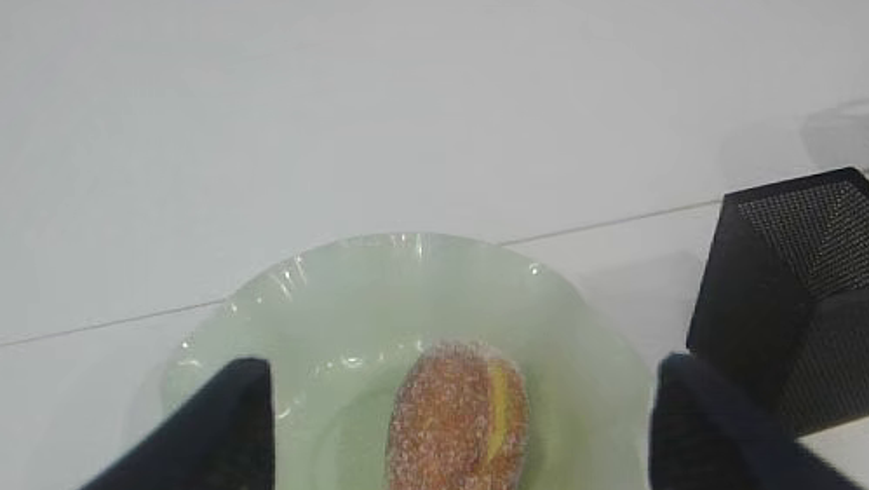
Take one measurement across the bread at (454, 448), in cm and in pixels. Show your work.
Physical size ~ 5.7 cm
Edges: (389, 438), (523, 459)
Size in pixels = sqrt((523 - 389)**2 + (459 - 438)**2) = 136 px
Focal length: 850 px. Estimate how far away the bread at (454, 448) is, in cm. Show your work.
Depth = focal length * physical size / size in pixels = 850 * 5.7 / 136 = 35.6 cm
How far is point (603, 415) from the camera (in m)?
0.389
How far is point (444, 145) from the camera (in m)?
0.615
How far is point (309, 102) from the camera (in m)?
0.656
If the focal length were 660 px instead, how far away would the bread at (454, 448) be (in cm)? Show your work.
Depth = focal length * physical size / size in pixels = 660 * 5.7 / 136 = 27.7 cm
